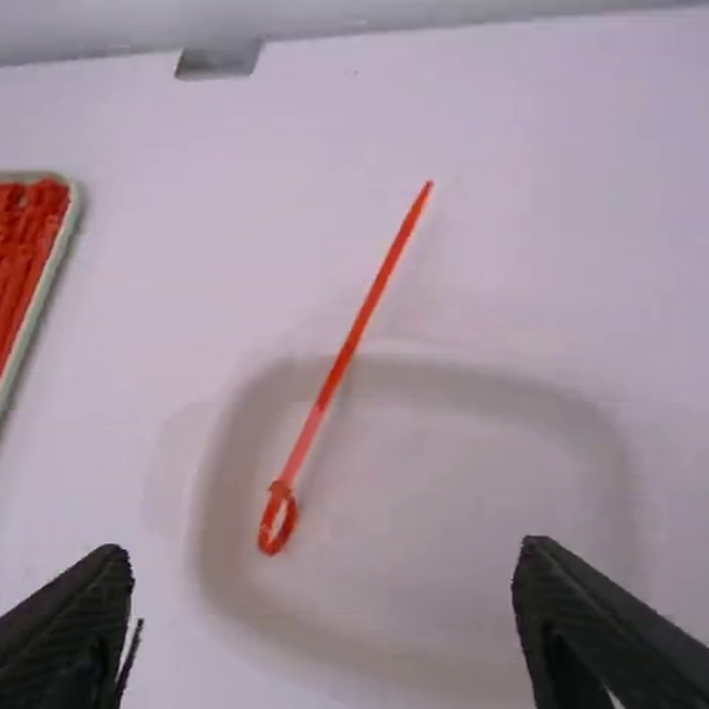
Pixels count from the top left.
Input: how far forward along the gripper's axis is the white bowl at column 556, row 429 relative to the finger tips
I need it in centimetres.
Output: 15.2 centimetres.
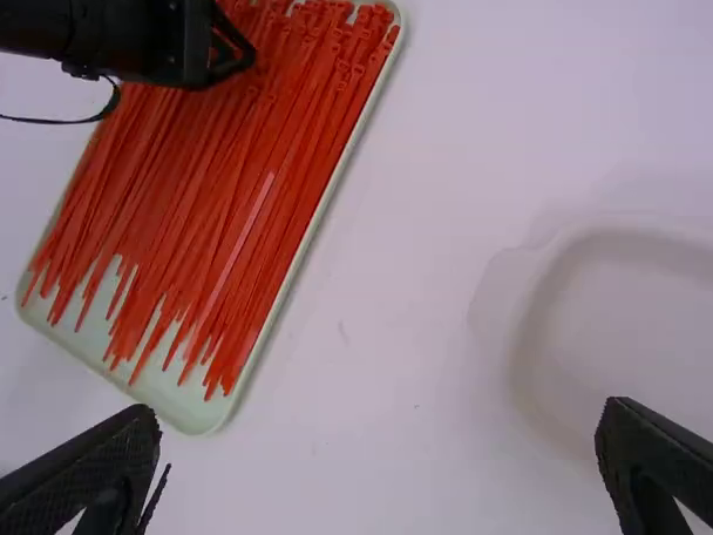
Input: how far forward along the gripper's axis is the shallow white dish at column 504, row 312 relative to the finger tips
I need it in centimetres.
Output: 15.0 centimetres.
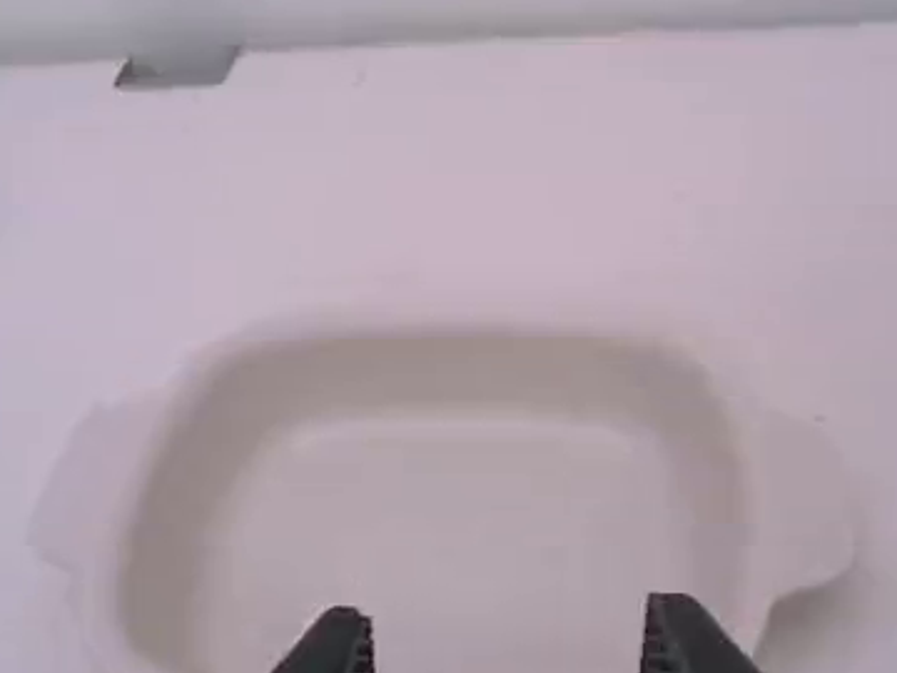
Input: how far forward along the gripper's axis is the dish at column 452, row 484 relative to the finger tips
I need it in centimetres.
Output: 20.5 centimetres.
